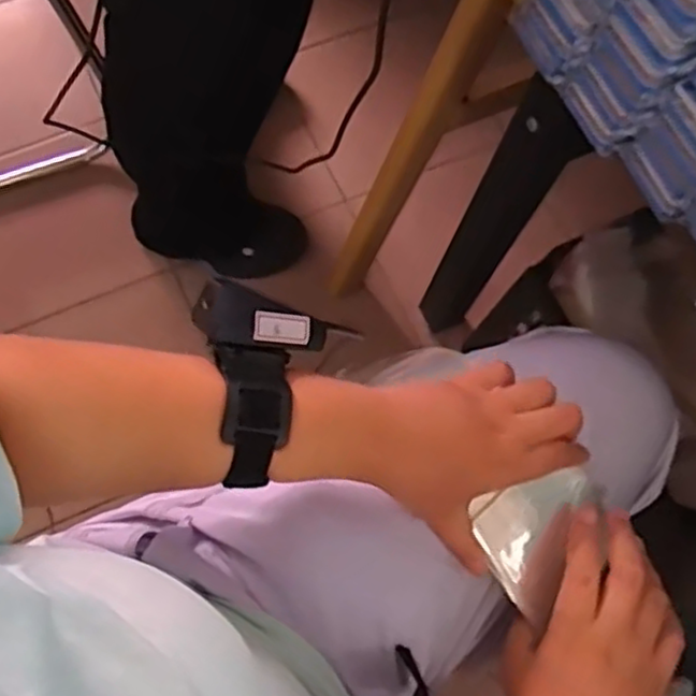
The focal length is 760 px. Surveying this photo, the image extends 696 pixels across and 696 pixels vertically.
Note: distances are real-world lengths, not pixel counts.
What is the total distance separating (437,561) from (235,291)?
21.5 cm

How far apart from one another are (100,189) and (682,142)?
1.186 m

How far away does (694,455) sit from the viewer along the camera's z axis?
37.62 inches

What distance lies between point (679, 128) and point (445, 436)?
23.2cm

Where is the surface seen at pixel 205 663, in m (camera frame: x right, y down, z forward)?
(-0.047, 0.102, 0.239)

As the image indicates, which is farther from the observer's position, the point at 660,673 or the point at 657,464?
the point at 657,464

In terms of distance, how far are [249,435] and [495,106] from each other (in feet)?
2.174

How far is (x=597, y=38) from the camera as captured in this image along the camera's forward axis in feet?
1.626

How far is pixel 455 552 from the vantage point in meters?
0.479

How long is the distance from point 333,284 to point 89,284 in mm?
556

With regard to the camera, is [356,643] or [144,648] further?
[356,643]

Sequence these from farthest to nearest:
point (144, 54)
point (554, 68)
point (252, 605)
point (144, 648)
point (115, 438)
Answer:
point (144, 54), point (554, 68), point (252, 605), point (115, 438), point (144, 648)

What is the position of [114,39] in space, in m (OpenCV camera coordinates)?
(-0.264, -0.344, 0.821)

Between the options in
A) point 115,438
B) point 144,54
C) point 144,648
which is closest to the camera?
point 144,648

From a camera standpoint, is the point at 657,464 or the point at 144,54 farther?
the point at 144,54

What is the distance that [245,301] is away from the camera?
0.410 metres

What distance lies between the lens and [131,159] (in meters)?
1.000

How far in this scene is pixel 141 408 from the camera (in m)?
0.381

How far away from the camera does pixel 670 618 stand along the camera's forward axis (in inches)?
18.44

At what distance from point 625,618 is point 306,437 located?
21.4 centimetres

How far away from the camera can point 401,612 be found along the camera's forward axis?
0.460m

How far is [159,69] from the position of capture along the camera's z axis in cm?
84.4

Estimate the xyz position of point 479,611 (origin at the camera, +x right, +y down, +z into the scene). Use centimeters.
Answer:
(8.3, 17.4, 51.0)
